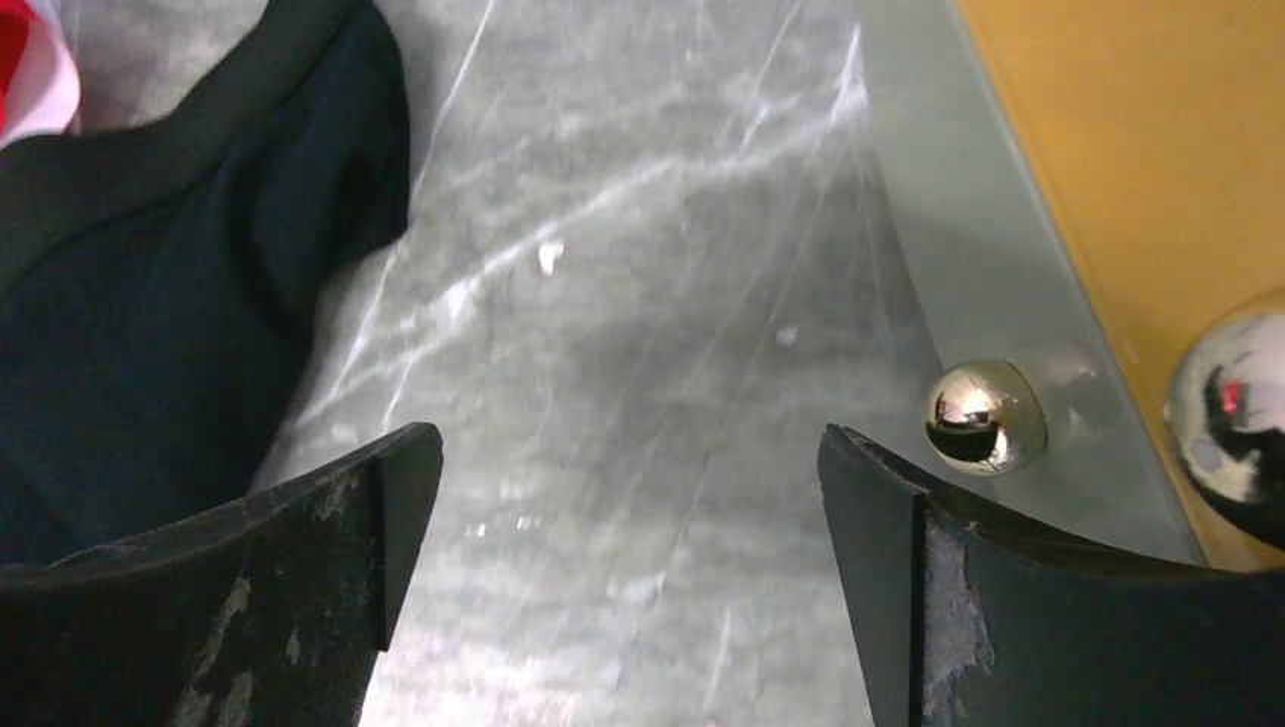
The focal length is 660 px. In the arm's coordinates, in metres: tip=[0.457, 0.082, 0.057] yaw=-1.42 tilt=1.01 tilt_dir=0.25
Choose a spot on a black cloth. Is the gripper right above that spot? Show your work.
Black cloth: pixel (185, 220)
Going straight down, the gripper lands at: (660, 444)
Error right in the image: about -0.140 m
Error up in the image: about 0.066 m
Image right, in the arm's axes = (cos(yaw), sin(yaw)) = (cos(-1.42), sin(-1.42)) = (0.150, -0.989)
Image up, in the arm's axes = (-sin(yaw), cos(yaw)) = (0.989, 0.150)
Move = error right * image right + error up * image up = -0.140 * (0.150, -0.989) + 0.066 * (0.989, 0.150) = (0.044, 0.148) m
Target = tip + move = (0.457, 0.082) + (0.044, 0.148) = (0.501, 0.230) m
Length of the move = sqrt(0.044^2 + 0.148^2) = 0.154 m
Lined up (within 0.02 m)? 0.154 >= 0.02, so no
